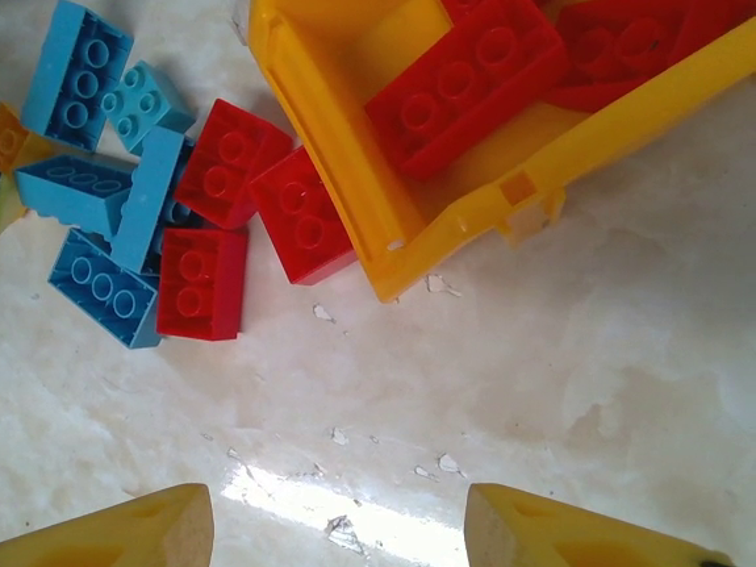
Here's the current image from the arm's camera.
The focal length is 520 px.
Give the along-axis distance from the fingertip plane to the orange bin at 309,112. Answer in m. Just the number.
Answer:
0.134
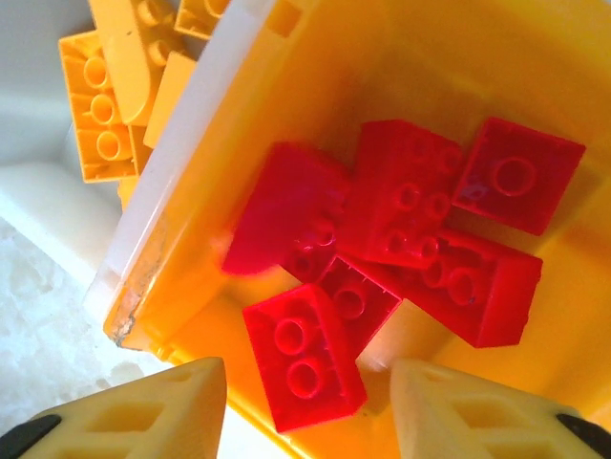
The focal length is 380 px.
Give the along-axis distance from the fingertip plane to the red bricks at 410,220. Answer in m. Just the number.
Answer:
0.050
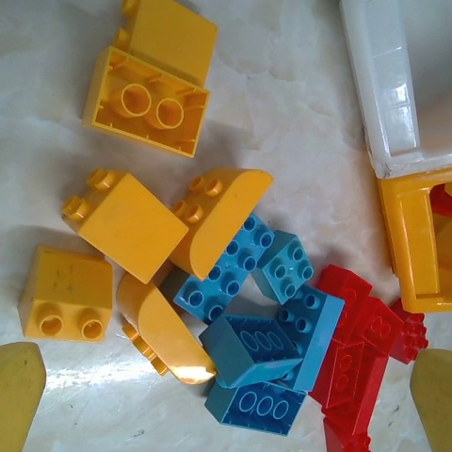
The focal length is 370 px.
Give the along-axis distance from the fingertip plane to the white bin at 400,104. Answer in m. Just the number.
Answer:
0.168
